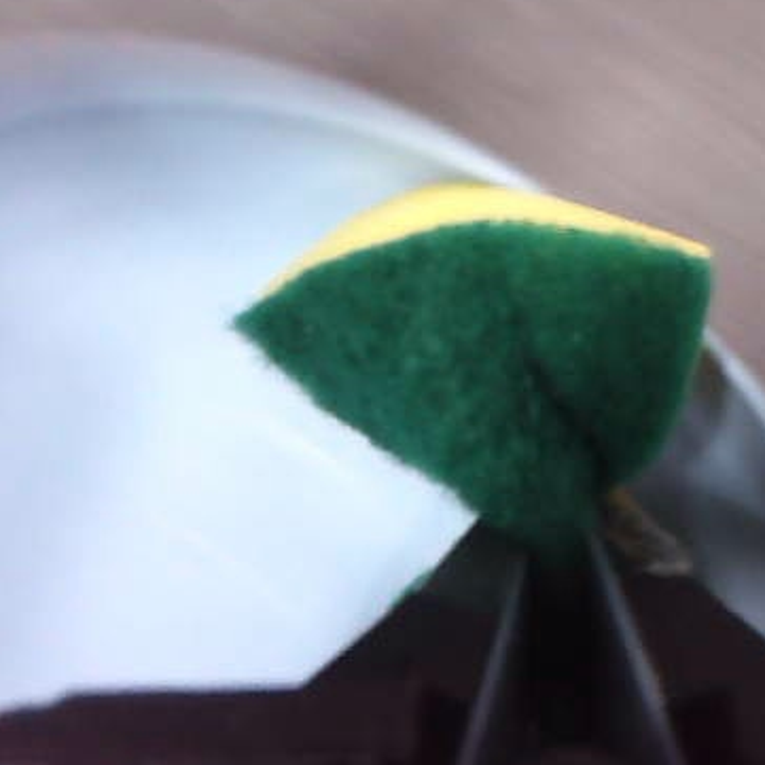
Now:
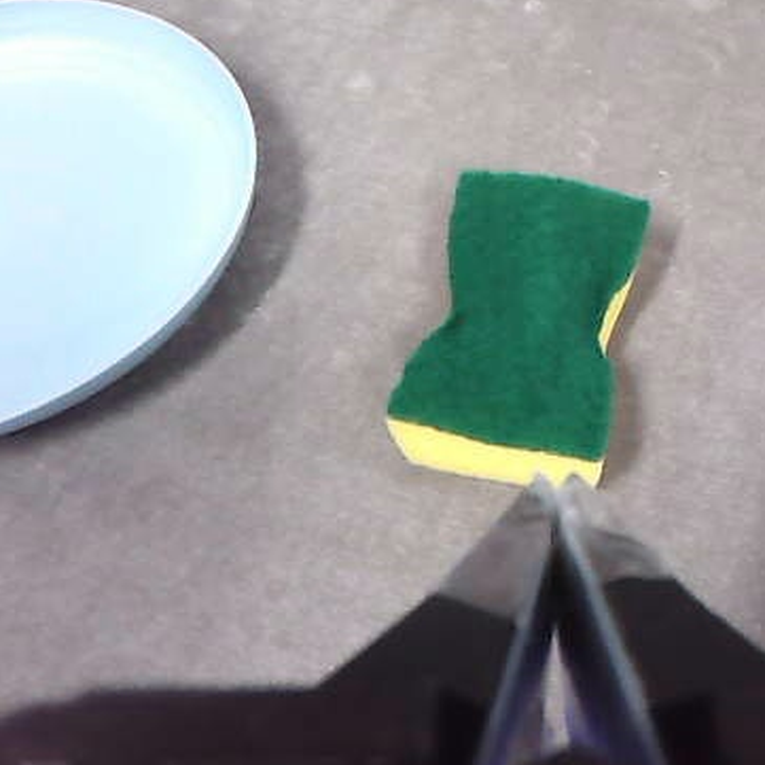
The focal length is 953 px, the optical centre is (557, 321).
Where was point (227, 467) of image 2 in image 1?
out of view
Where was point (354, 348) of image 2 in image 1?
hidden
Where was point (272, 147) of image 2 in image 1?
hidden
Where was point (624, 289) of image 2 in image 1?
out of view
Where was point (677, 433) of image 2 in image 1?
out of view
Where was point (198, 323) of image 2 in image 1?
hidden
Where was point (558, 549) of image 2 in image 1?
on the gripper
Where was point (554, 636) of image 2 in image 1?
on the gripper
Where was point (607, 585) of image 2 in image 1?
on the gripper
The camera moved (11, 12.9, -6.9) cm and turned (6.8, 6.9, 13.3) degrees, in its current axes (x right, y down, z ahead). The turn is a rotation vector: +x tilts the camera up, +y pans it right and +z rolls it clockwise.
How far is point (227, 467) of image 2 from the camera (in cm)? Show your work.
Same point in image 1: out of view, so can't triangulate
Estimated depth ~ 31.4 cm
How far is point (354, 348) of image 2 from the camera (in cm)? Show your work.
Same point in image 1: hidden, so can't triangulate
Estimated depth ~ 33.8 cm
